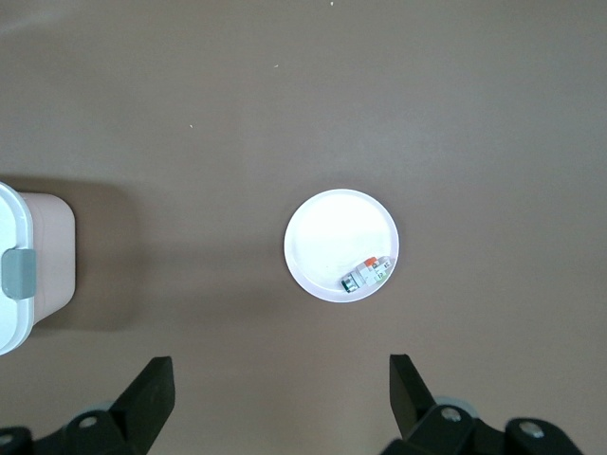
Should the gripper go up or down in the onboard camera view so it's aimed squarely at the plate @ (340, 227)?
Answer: up
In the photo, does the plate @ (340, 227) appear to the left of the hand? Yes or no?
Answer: no
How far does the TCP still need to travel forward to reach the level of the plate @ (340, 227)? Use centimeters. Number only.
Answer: 44.1
